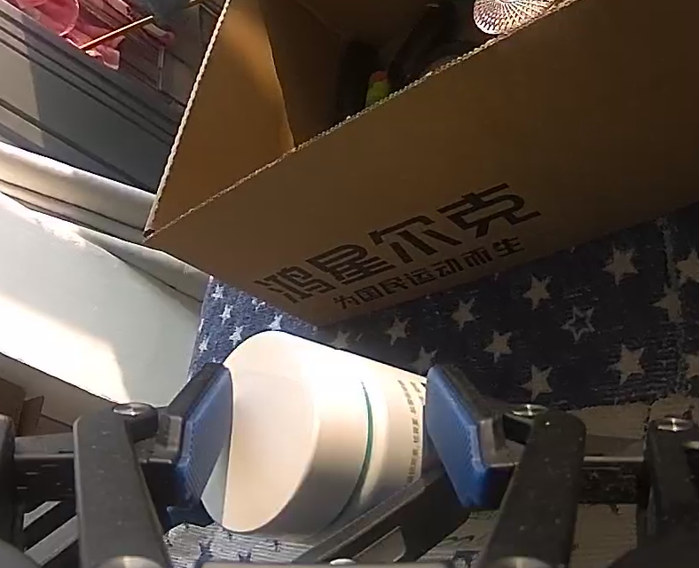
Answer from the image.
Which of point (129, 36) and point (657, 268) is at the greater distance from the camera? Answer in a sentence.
Comparing point (129, 36) with point (657, 268), the object at greater depth is point (129, 36).

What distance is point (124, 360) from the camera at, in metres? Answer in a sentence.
Point (124, 360) sits 1.235 m from the camera.

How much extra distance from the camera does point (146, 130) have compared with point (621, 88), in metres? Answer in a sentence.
The depth of point (146, 130) minus the depth of point (621, 88) comes out to 1.428 m.

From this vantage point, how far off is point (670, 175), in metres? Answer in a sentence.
The depth of point (670, 175) is 0.211 m.

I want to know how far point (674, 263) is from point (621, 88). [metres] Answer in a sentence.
The real-world distance between point (674, 263) and point (621, 88) is approximately 0.079 m.

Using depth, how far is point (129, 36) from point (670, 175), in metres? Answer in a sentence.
The vector from point (129, 36) to point (670, 175) has a length of 2.294 m.

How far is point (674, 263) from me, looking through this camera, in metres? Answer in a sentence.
The distance from the camera to point (674, 263) is 0.223 m.

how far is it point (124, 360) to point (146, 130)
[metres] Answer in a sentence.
In the real scene, point (124, 360) and point (146, 130) are separated by 0.660 m, point to point.

